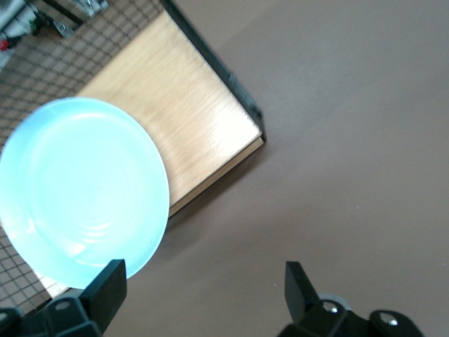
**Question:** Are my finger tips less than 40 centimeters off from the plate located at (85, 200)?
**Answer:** yes

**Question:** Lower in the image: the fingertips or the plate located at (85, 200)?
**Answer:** the fingertips

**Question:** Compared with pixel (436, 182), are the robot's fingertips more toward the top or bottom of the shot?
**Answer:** bottom

